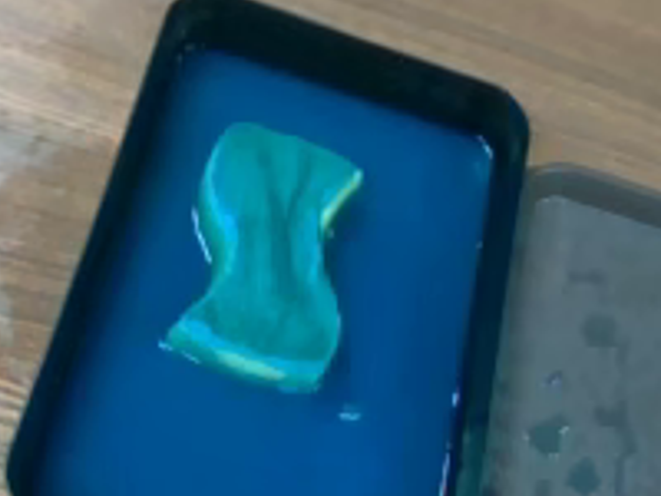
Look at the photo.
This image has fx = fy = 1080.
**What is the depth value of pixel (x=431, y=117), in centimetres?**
56.7 centimetres.

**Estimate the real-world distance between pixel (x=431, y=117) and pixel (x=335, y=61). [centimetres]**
5.8 centimetres.

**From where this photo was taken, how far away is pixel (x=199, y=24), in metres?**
0.545 metres.

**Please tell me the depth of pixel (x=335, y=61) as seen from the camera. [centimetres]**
55.3 centimetres.

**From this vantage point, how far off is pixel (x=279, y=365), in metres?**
0.464 metres.

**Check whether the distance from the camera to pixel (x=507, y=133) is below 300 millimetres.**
No.

